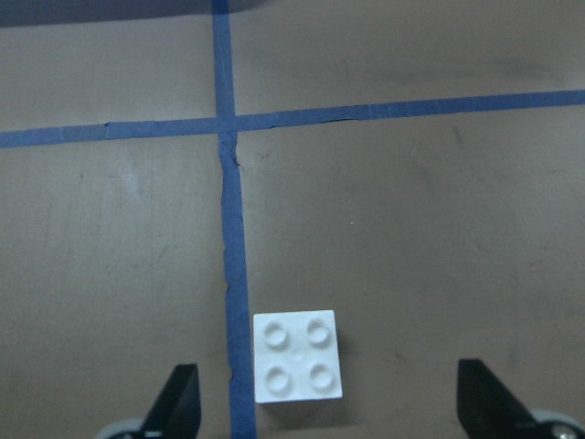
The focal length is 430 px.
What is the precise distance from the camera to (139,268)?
191 millimetres

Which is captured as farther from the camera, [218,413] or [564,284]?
[564,284]

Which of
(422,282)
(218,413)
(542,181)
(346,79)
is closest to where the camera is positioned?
(218,413)

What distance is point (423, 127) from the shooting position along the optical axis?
225 mm

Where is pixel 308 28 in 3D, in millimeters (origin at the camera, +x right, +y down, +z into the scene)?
(8, -113, 251)

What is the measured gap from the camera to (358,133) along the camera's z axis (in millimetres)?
223

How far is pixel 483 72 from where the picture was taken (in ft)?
0.789

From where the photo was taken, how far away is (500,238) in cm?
20.1

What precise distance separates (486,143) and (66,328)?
219 millimetres

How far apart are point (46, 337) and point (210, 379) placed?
72 mm

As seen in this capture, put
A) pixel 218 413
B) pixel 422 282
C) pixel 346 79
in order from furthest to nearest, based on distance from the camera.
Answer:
pixel 346 79 > pixel 422 282 > pixel 218 413

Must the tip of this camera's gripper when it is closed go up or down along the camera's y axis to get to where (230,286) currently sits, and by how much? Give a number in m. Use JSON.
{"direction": "up", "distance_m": 0.028}

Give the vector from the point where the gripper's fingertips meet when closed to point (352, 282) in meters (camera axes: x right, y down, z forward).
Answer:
(0.014, -0.030, 0.031)

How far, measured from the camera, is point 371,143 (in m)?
0.220

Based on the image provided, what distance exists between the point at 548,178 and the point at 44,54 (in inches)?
11.05

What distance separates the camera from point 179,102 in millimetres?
228

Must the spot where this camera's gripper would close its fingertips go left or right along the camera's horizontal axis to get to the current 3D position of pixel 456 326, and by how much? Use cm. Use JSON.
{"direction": "right", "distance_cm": 5.8}

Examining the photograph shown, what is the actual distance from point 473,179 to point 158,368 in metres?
0.171

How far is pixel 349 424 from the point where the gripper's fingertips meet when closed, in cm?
2.7

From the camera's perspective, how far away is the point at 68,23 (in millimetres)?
249

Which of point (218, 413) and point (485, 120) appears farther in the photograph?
point (485, 120)

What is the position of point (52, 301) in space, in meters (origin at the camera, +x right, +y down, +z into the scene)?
(-0.105, 0.036, 0.185)

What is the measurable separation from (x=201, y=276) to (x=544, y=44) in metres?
0.237

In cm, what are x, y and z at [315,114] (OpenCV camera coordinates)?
(1.1, -5.6, 22.7)

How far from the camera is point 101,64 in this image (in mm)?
237

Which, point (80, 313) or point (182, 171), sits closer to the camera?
point (80, 313)

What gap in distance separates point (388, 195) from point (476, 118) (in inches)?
2.72
